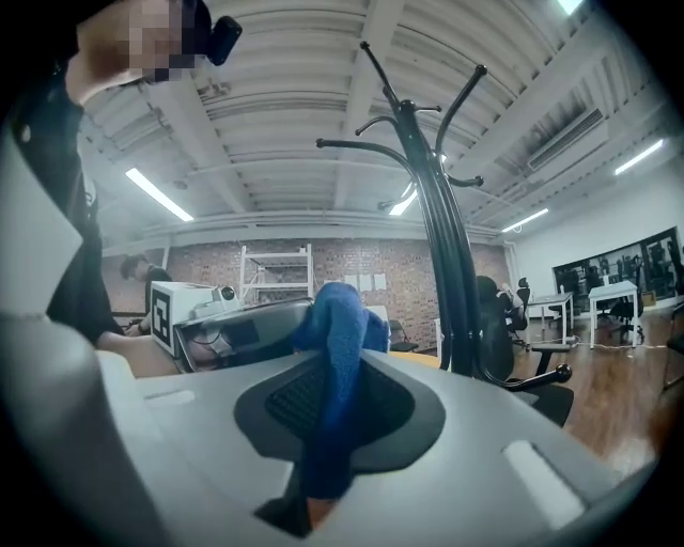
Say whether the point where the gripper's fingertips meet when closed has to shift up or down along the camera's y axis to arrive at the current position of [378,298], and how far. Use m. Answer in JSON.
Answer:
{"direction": "down", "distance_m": 0.462}

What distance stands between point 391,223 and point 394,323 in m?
1.859

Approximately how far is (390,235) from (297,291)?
82.90 inches

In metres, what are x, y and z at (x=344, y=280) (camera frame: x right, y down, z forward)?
(-0.014, 0.174, 2.883)

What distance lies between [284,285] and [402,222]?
7.730 feet

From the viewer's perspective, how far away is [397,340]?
2.731 meters

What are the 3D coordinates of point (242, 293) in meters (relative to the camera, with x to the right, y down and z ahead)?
(-1.410, 0.307, 1.969)

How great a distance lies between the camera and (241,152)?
153.2 centimetres

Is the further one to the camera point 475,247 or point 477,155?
point 475,247

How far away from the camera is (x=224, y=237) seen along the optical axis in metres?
2.654

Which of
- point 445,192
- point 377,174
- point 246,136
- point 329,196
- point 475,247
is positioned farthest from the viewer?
point 475,247

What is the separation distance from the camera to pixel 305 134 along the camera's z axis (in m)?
1.473

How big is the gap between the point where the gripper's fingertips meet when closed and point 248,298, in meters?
3.011

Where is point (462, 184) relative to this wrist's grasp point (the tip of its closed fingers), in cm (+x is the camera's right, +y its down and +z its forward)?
(23.0, -21.9, 14.0)

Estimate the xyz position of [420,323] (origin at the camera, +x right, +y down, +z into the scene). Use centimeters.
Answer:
(149.9, 104.8, 296.5)

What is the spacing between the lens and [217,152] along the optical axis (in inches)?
51.10

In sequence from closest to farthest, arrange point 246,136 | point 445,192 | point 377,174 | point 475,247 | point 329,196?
point 445,192, point 246,136, point 377,174, point 329,196, point 475,247

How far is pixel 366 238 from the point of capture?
310.6cm

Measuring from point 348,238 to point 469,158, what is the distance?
2.369 meters

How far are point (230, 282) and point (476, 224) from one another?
5.442 metres

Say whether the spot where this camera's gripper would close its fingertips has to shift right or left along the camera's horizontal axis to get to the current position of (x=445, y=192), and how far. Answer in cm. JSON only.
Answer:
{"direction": "right", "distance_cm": 16.1}

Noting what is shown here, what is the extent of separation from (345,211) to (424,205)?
262.2cm

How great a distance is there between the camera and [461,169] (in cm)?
182.1

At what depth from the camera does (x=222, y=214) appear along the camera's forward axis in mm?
2487

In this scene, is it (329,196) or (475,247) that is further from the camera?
(475,247)

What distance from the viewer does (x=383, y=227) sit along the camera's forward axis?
10.151ft

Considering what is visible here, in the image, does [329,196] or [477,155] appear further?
[329,196]
